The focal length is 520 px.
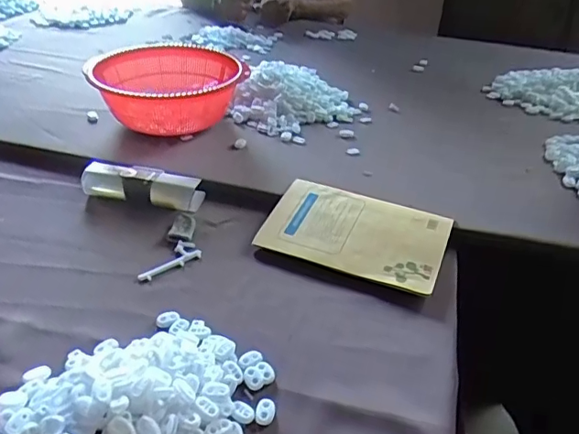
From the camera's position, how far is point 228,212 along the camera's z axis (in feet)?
2.257

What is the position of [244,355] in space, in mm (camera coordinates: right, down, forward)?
(-41, 127, 477)

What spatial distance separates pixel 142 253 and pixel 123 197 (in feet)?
0.348

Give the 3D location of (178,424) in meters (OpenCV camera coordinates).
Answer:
(-0.086, 0.160, 0.404)

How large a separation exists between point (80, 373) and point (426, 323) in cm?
32.5

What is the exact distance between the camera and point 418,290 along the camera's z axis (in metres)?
0.554

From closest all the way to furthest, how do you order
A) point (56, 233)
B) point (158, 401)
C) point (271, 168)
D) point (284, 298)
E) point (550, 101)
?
point (158, 401) → point (284, 298) → point (56, 233) → point (271, 168) → point (550, 101)

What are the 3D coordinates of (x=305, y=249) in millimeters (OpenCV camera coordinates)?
(19, 38, 604)

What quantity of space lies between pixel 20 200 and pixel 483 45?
47.09 inches

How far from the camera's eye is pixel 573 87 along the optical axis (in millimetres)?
1078

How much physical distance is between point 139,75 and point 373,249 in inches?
21.08

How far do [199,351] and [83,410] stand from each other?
0.106m

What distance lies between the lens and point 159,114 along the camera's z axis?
0.822m

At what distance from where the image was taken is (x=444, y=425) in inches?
16.91

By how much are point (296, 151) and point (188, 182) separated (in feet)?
0.677

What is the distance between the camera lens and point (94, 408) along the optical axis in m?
0.398

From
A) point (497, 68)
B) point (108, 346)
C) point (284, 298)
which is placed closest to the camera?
point (108, 346)

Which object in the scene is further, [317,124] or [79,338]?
[317,124]

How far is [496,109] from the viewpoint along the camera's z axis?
3.215ft

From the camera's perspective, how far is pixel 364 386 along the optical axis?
461mm

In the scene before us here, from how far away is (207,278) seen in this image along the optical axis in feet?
1.898

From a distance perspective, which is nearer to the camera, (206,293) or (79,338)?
(79,338)

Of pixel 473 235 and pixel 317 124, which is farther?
pixel 317 124
